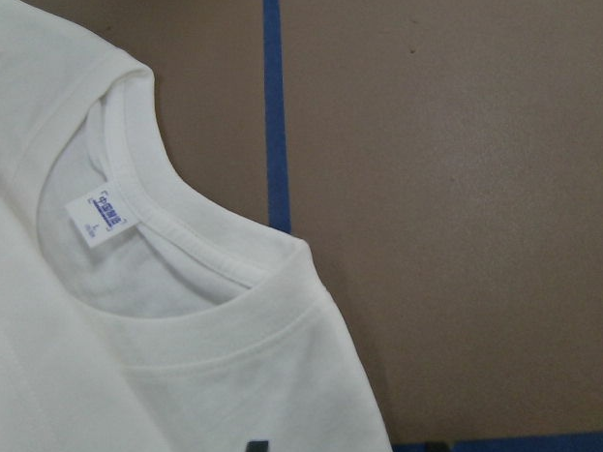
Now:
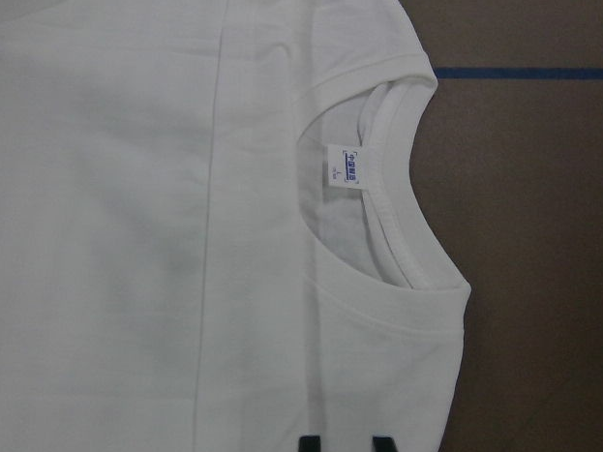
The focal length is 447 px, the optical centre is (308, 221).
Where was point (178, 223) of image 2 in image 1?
out of view
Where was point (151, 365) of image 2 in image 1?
out of view
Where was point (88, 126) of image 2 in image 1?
out of view
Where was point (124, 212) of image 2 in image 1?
out of view
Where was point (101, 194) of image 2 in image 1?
out of view
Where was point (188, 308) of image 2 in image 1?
out of view
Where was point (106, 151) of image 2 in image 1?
out of view
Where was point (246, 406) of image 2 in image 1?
out of view
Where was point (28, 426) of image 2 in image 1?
out of view
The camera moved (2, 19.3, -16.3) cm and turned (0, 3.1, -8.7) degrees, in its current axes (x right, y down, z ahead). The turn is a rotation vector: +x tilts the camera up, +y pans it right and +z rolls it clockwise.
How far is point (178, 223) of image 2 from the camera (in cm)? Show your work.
In image 1: out of view, so can't triangulate
Depth ≈ 26.5 cm
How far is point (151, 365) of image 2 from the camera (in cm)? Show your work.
In image 1: out of view, so can't triangulate
Depth ≈ 23.0 cm
